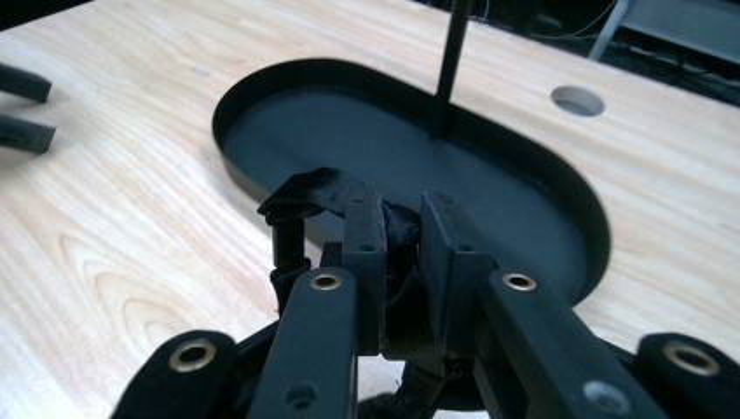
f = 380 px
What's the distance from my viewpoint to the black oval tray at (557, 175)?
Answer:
About 26.8 cm
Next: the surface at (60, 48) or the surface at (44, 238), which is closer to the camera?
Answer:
The surface at (44, 238)
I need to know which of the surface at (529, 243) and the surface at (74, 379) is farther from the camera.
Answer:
The surface at (529, 243)
